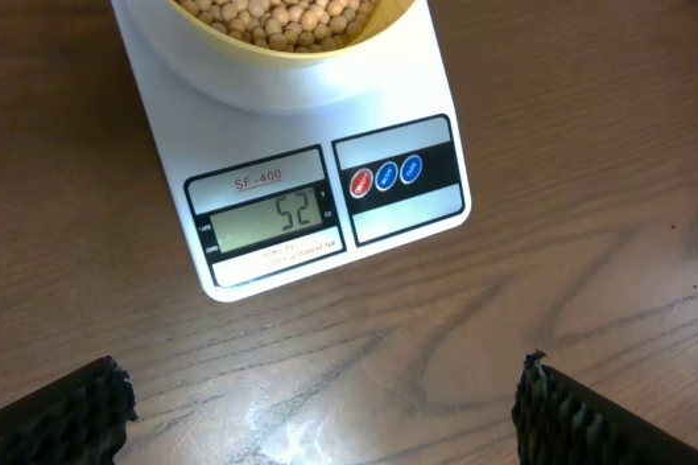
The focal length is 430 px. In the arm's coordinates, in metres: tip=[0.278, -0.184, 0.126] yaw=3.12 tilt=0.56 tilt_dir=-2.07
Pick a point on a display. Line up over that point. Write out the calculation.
Display: at (275, 219)
Going straight down, the gripper lands at: (253, 310)
Error right in the picture ≈ 0.007 m
Error up in the picture ≈ 0.046 m
Picture right, in the arm's axes = (cos(yaw), sin(yaw)) = (cos(3.12), sin(3.12)) = (-1.000, 0.022)
Picture up, in the arm's axes = (-sin(yaw), cos(yaw)) = (-0.022, -1.000)
Move = error right × picture right + error up × picture up = 0.007 × (-1.000, 0.022) + 0.046 × (-0.022, -1.000) = (-0.008, -0.046) m
Goal = tip + move = (0.278, -0.184) + (-0.008, -0.046) = (0.270, -0.230) m
Distance to move = √((-0.008)² + (-0.046)²) = 0.047 m
Lined up before the move (within 0.02 m)? 0.047 ≥ 0.02, so no
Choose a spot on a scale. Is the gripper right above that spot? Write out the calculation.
Scale: at (404, 210)
Going straight down, the gripper lands at: (253, 310)
Error right in the picture ≈ 0.076 m
Error up in the picture ≈ 0.054 m
Picture right, in the arm's axes = (cos(yaw), sin(yaw)) = (cos(3.12), sin(3.12)) = (-1.000, 0.022)
Picture up, in the arm's axes = (-sin(yaw), cos(yaw)) = (-0.022, -1.000)
Move = error right × picture right + error up × picture up = 0.076 × (-1.000, 0.022) + 0.054 × (-0.022, -1.000) = (-0.077, -0.052) m
Goal = tip + move = (0.278, -0.184) + (-0.077, -0.052) = (0.201, -0.236) m
Distance to move = √((-0.077)² + (-0.052)²) = 0.093 m
Lined up (within 0.02 m)? 0.093 ≥ 0.02, so no
